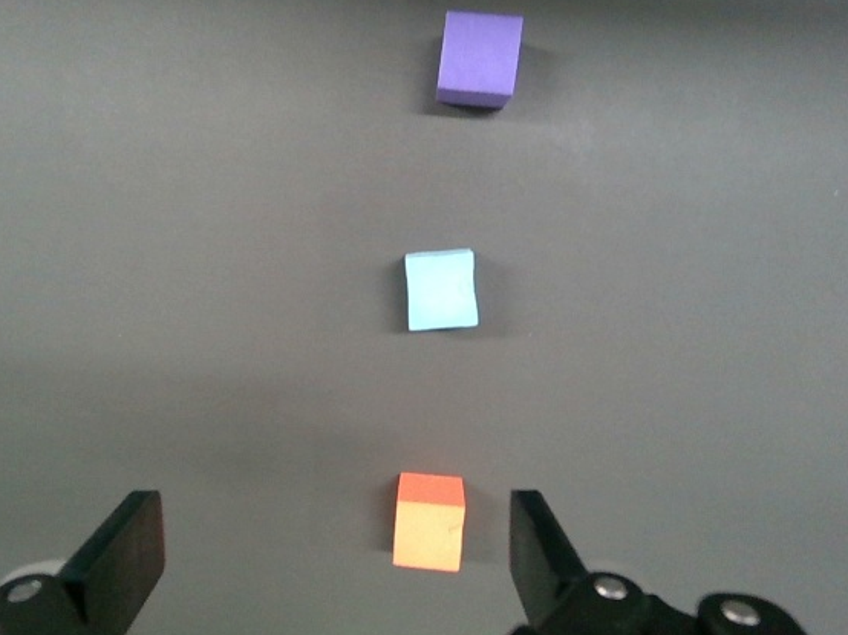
A grasp on the orange block at <429, 522> requires a jaw opening of about 6.0 cm.
The distance from the camera to the orange block at <429, 522> comes out to 53.2 cm.
